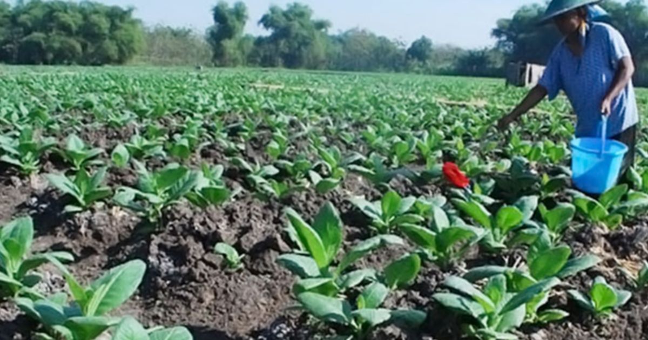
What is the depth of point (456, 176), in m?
5.008
